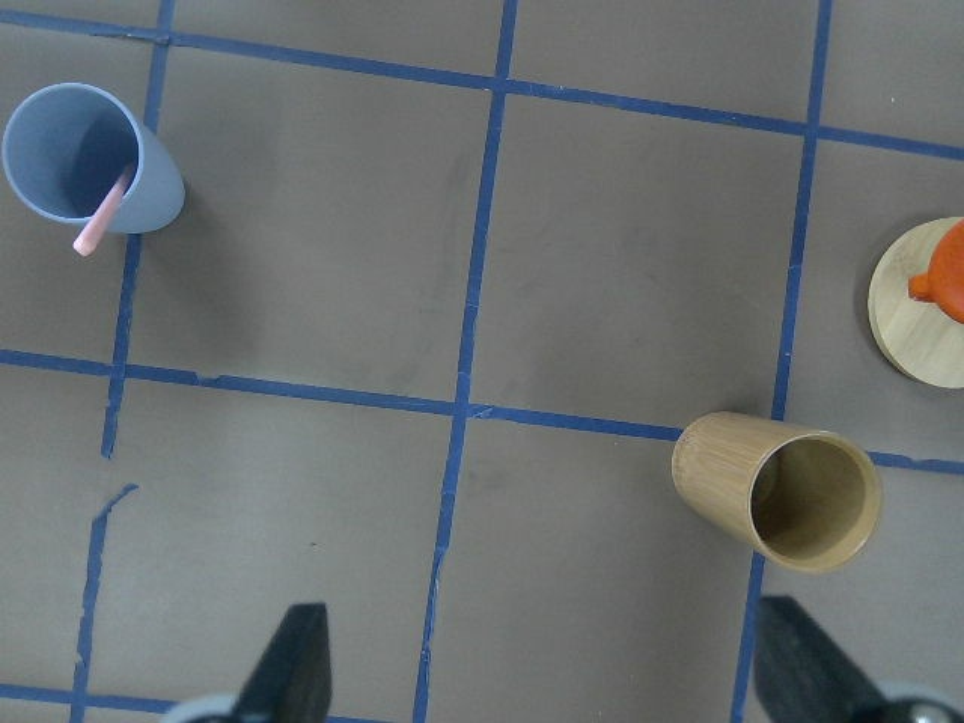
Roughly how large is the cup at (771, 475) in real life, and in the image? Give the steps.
Actual size ≈ 14.0 cm
Edge pixels: (691, 424), (869, 538)
Size in pixels = √((869 - 691)² + (538 - 424)²) = 211 px
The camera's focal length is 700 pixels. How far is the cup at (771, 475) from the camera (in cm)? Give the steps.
Distance = focal length · actual size / size in pixels = 700 · 14.0 / 211 = 46.4 cm
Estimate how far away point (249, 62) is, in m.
0.500
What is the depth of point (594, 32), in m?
0.514
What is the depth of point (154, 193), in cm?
42.9
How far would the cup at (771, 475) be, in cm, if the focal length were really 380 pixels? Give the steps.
Distance = focal length · actual size / size in pixels = 380 · 14.0 / 211 = 25.2 cm
